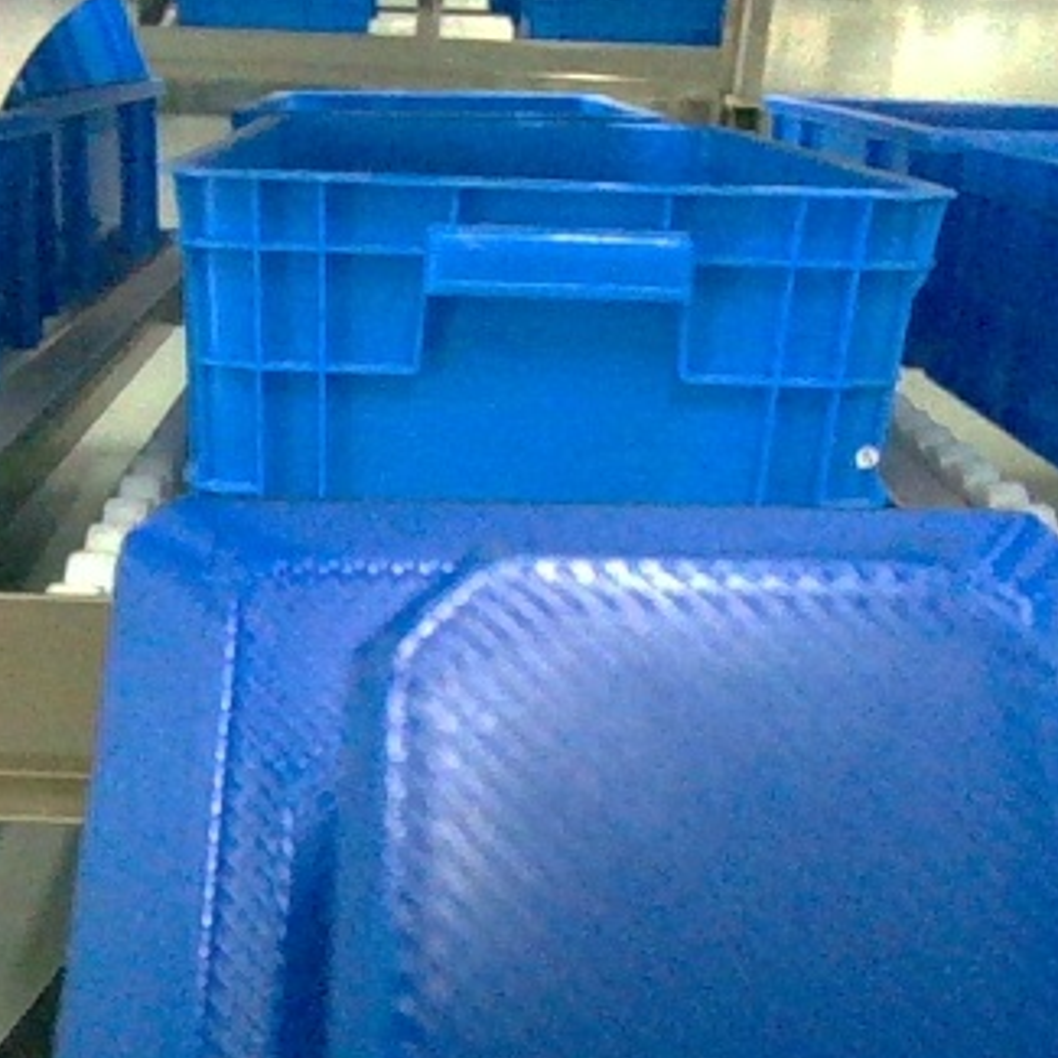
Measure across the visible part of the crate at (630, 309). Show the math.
Actual size ≈ 28.8 cm
Endpoints: (191, 303), (904, 314)
Size in pixels = √((904 - 191)² + (314 - 303)²) = 713 px
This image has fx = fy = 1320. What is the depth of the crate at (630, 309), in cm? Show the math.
Distance from the camera = focal length × actual size / size in pixels = 1320 × 28.8 / 713 = 53.3 cm
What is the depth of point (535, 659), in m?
0.072
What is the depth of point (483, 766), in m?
0.070
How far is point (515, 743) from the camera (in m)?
0.071
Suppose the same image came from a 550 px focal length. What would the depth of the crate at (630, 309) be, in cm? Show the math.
Distance from the camera = focal length × actual size / size in pixels = 550 × 28.8 / 713 = 22.2 cm
